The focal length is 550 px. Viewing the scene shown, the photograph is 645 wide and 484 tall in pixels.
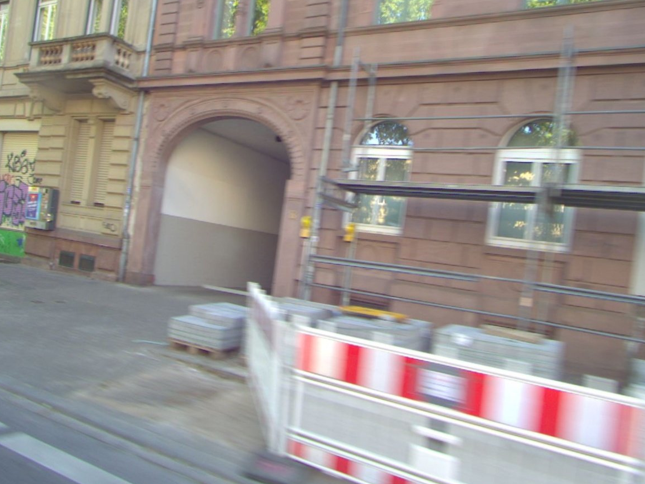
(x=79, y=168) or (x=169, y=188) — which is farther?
(x=79, y=168)

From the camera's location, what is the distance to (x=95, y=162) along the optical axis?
529 inches

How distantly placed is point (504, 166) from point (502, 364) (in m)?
4.15

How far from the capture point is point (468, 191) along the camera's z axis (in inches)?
310

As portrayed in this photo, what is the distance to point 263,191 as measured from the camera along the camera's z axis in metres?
16.4

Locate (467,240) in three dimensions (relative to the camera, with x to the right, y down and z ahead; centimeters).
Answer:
(230, -2, 893)

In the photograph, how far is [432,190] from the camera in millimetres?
8136

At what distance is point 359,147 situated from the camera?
10208mm

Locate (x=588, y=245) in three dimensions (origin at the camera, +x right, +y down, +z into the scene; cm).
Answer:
(381, 6, 815)

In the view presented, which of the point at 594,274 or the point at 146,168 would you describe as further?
the point at 146,168

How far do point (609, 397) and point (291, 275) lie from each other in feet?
17.8

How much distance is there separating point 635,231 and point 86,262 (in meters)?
11.6

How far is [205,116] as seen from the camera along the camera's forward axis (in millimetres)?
11746

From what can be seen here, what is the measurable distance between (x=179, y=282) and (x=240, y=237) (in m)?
2.67

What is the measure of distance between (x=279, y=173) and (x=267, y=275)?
10.2 feet

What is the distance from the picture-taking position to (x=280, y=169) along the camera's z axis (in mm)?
17079

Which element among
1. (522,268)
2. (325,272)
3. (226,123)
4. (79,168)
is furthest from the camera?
(79,168)

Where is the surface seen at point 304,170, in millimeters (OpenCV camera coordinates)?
(-357, -1297, 10425)

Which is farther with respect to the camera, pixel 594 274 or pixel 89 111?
pixel 89 111

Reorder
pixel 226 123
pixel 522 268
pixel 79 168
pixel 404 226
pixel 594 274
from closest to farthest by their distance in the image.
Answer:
pixel 594 274 < pixel 522 268 < pixel 404 226 < pixel 226 123 < pixel 79 168

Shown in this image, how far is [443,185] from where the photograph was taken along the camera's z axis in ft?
25.4

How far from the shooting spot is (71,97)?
13.7m

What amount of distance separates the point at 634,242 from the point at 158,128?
31.2 feet
